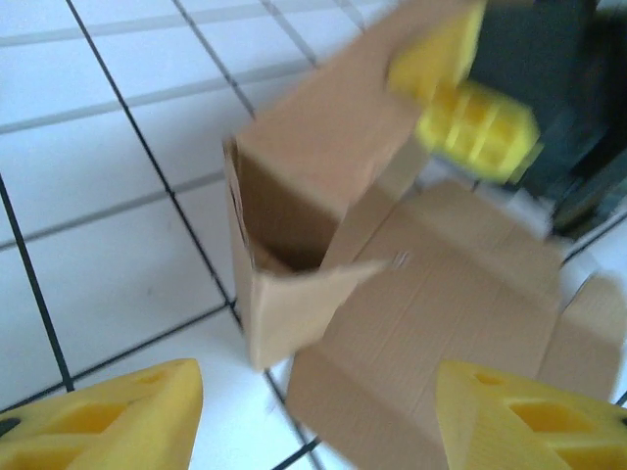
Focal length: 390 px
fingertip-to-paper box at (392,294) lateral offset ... right: 5.7 cm
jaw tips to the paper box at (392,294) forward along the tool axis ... 17.0 cm
